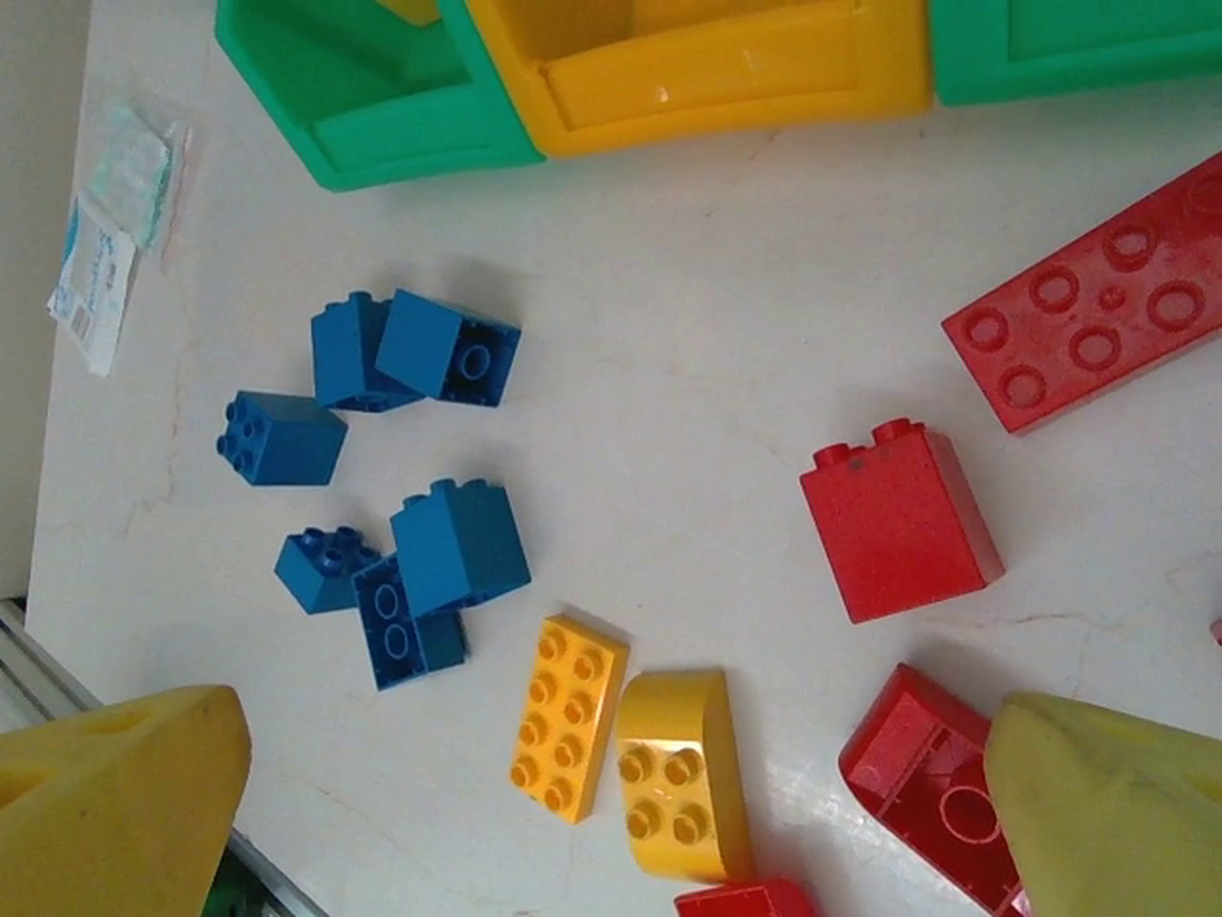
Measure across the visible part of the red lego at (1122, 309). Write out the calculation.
True size ~ 3.1 cm
Edges: (1080, 239), (1155, 363)
Size in pixels = sqrt((1155 - 1080)**2 + (363 - 239)**2) = 145 px
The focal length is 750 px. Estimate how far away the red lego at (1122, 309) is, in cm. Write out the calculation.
Depth = focal length * true size / size in pixels = 750 * 3.1 / 145 = 16.0 cm
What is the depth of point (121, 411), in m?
0.484
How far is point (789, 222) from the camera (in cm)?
22.4
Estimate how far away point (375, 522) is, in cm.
33.1
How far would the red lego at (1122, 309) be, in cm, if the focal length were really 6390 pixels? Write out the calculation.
Depth = focal length * true size / size in pixels = 6390 * 3.1 / 145 = 136.6 cm
